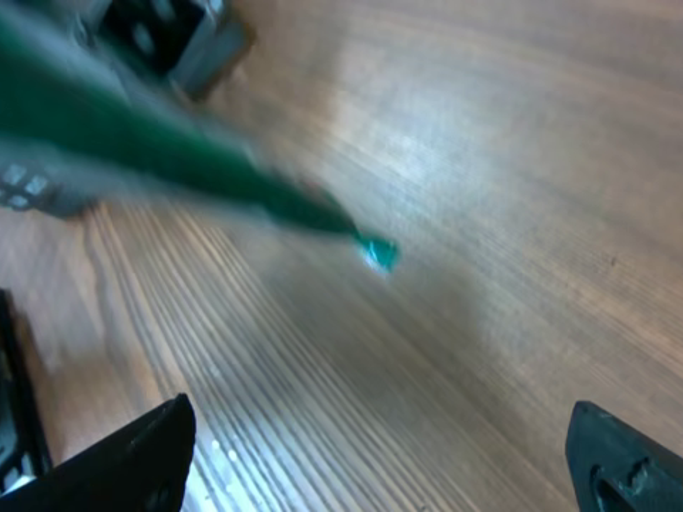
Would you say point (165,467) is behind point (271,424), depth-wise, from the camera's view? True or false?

False.

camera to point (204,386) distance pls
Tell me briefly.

It's about 35.6 cm away.

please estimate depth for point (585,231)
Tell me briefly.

Point (585,231) sits about 26.6 cm away.

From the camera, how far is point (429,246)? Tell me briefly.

Roughly 31.3 cm.

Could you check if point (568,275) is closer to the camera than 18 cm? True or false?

False.

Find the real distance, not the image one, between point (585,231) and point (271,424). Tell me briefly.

It's about 23.7 cm.

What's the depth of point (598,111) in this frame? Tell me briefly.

Somewhere near 29.5 cm.

